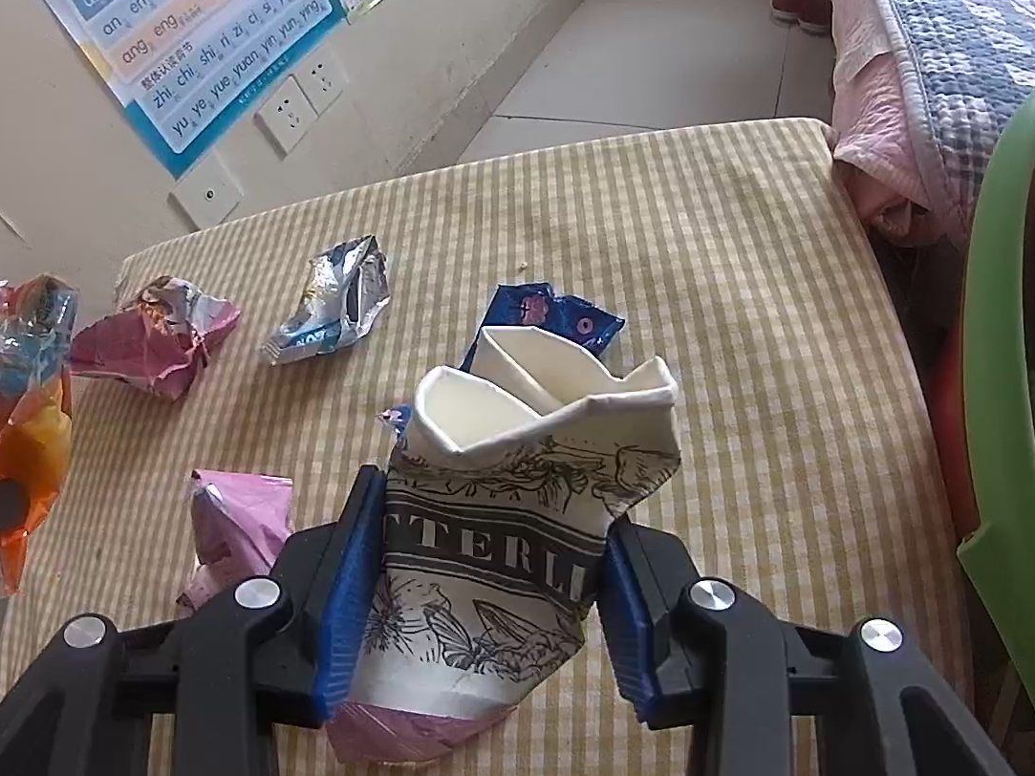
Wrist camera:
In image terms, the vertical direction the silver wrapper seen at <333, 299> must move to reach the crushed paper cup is down.
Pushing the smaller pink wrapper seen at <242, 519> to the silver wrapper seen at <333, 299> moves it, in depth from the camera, farther
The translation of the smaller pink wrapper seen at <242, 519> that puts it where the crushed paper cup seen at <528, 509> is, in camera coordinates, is 8cm to the right, 3cm up and 7cm back.
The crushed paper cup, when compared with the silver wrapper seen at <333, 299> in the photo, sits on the right.
